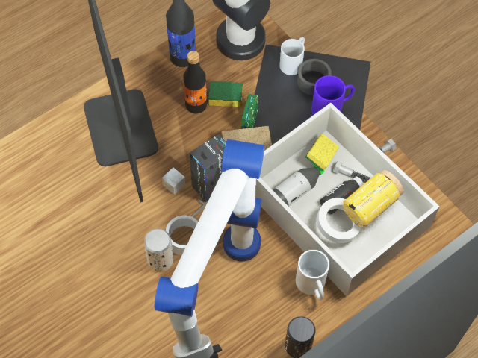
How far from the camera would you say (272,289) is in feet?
7.71

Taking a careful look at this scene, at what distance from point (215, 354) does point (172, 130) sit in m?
0.74

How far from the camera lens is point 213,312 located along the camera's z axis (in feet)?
7.61

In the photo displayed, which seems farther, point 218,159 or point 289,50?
point 289,50

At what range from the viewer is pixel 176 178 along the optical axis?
2.45 m

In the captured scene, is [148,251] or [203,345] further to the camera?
[148,251]

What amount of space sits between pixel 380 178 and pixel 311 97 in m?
0.41

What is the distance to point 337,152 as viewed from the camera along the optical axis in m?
2.54

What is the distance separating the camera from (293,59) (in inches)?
102.08

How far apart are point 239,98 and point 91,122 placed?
41.2 cm

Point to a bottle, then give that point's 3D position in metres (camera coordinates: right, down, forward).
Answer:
(195, 85), at (-0.116, -0.248, 2.475)

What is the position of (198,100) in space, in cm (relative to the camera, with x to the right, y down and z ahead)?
(-11.0, -21.4, 253.9)

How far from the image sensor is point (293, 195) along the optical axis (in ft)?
7.92

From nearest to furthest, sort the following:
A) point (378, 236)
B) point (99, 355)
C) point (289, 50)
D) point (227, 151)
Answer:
1. point (227, 151)
2. point (99, 355)
3. point (378, 236)
4. point (289, 50)

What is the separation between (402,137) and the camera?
342.9 centimetres

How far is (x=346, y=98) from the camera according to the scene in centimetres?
258.5

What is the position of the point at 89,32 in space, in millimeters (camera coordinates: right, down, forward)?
(-580, -571, 3644)

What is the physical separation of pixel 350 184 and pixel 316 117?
0.648 feet
